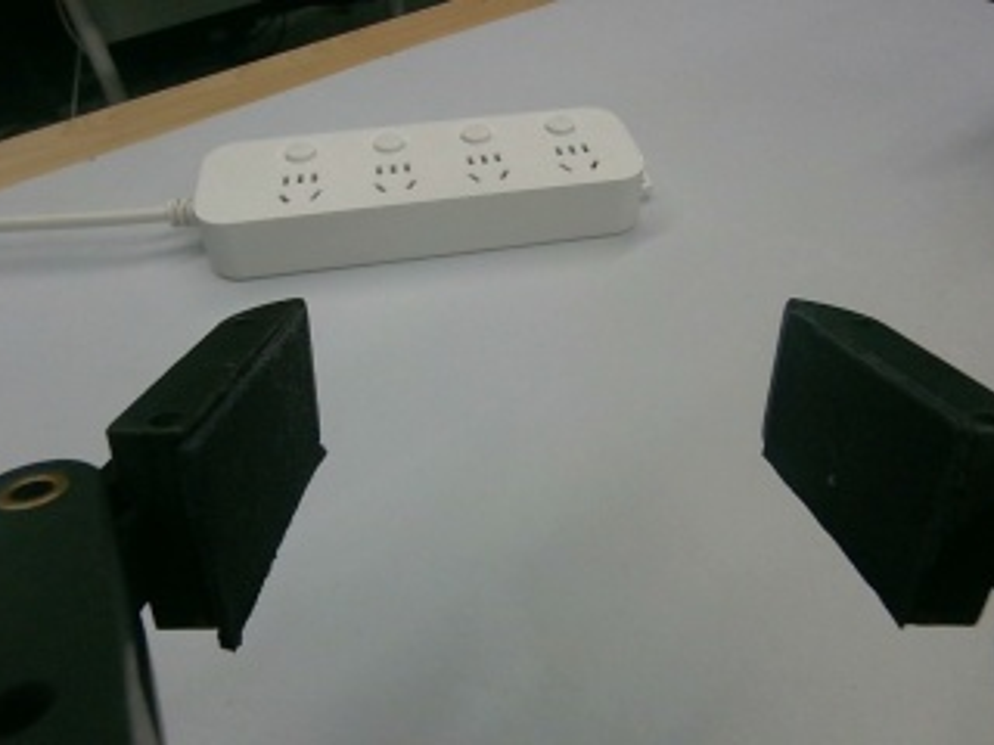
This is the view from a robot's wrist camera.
Please estimate the real-world length of the power strip, taking its longest visible dimension.
Answer: About 20.0 cm.
